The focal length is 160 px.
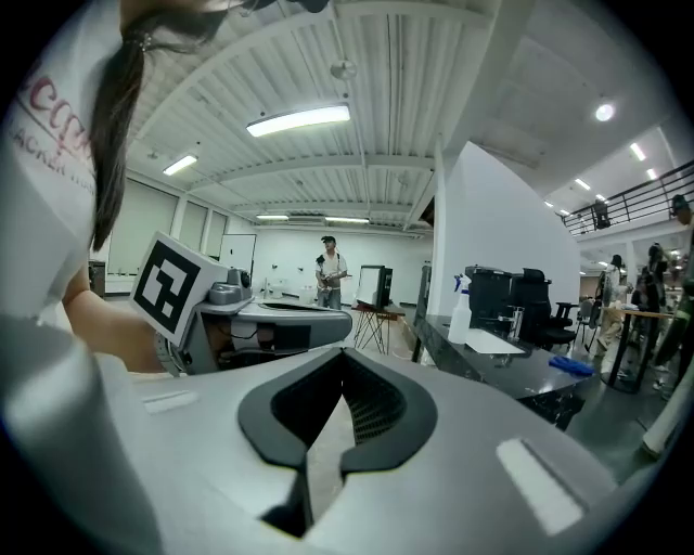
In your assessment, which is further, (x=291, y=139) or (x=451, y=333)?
(x=291, y=139)

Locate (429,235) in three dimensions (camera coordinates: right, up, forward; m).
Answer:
(2.347, 1.103, 4.312)

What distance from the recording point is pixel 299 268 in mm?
4930

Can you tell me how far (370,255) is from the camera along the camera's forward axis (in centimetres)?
464.2

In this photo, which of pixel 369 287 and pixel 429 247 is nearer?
pixel 369 287

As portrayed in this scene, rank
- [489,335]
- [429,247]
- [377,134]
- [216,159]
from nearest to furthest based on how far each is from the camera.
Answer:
[489,335] → [377,134] → [216,159] → [429,247]

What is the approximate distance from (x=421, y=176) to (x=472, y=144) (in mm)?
1409

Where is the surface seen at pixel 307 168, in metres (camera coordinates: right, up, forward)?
(-0.636, 1.679, 2.292)

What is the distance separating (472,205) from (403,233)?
2.347 metres

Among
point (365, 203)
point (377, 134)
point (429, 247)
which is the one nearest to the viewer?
point (377, 134)

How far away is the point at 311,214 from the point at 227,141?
2.860 m

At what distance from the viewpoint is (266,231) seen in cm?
512.9

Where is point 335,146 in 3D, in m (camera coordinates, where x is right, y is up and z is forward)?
(-0.173, 1.850, 2.016)

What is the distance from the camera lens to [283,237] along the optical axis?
5020mm

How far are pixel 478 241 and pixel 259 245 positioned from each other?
5866mm

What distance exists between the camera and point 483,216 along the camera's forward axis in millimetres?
1962

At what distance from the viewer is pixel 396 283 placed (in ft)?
14.884

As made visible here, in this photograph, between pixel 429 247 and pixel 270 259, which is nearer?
pixel 429 247

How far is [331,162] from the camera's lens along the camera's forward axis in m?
2.190

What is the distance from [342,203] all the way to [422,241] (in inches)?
97.22

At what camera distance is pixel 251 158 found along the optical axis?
2.282m

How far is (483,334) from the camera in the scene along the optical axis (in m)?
0.742

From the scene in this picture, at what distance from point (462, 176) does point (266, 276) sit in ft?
18.326
